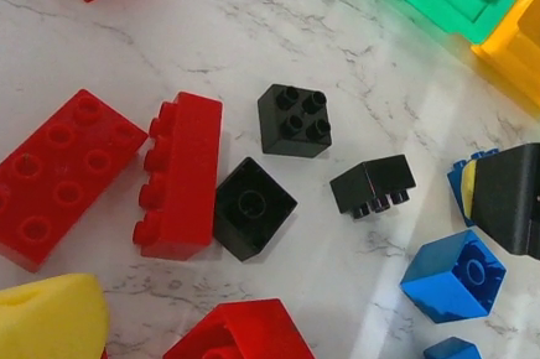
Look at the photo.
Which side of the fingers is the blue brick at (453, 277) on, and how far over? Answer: right by 5.1 cm
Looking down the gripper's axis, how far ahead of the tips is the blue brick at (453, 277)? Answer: 10.8 cm
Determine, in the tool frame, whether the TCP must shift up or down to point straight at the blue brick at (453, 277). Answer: down
